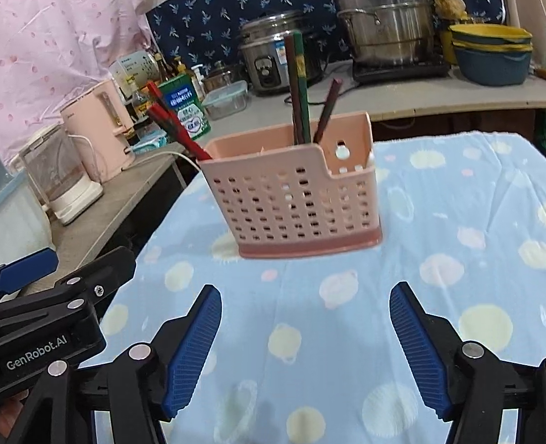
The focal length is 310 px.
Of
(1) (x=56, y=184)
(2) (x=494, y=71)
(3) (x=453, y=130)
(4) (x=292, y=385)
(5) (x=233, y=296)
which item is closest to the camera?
(4) (x=292, y=385)

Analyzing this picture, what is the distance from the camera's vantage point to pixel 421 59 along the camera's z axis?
0.696 meters

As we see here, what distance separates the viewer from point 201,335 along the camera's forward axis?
0.320 ft

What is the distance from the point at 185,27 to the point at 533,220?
137.5cm

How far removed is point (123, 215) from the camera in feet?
1.830

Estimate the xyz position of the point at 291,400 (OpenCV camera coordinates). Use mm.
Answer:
(13, 158, 240)

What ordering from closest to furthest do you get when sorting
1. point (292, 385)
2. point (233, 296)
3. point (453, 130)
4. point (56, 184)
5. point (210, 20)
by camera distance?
point (292, 385), point (233, 296), point (453, 130), point (56, 184), point (210, 20)

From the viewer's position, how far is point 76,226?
0.585m

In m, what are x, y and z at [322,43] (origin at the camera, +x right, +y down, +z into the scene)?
(0.182, -0.704, 1.057)

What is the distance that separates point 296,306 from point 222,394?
0.121 meters

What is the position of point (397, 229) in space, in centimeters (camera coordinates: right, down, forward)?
(15.2, 1.0, 35.6)

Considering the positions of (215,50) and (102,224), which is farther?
(215,50)

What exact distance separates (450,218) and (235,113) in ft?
2.445

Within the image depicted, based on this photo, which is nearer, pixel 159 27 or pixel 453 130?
pixel 453 130

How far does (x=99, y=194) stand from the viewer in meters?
0.660

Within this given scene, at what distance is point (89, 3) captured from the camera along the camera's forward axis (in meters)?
0.778

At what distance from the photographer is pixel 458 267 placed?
0.918ft

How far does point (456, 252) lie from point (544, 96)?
57.9 centimetres

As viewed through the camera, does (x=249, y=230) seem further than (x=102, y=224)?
No

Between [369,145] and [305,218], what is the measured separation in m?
0.108

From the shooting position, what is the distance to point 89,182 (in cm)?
69.5

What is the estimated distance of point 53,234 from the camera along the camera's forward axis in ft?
1.985

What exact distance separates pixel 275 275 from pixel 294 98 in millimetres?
203
